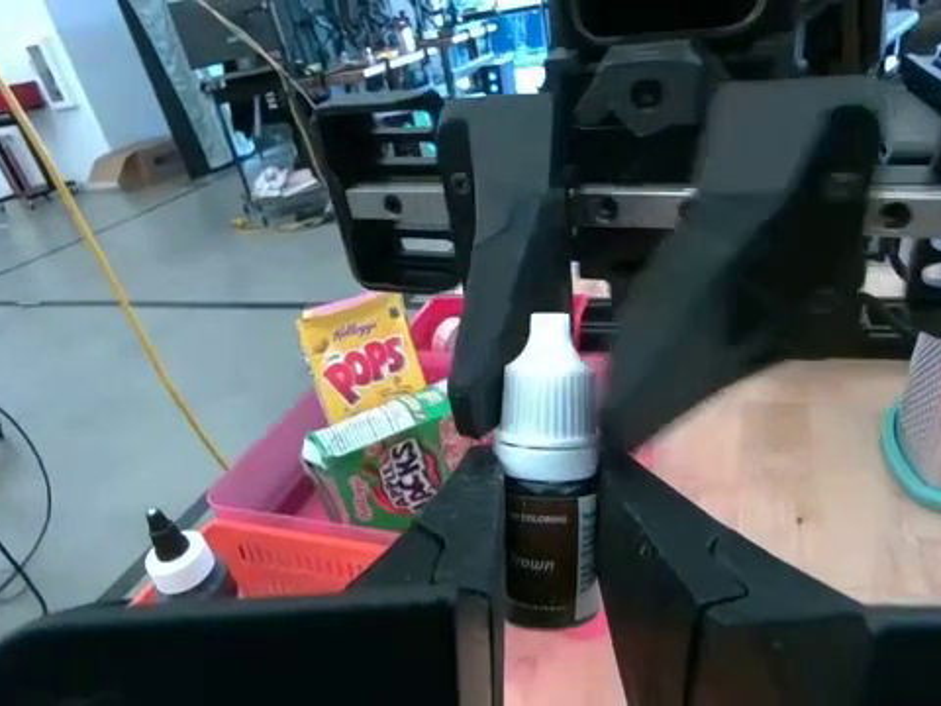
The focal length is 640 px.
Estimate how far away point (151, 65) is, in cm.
525.4
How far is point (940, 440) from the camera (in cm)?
36.1
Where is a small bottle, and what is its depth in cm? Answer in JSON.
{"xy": [545, 440], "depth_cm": 9.4}
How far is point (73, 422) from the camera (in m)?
2.40
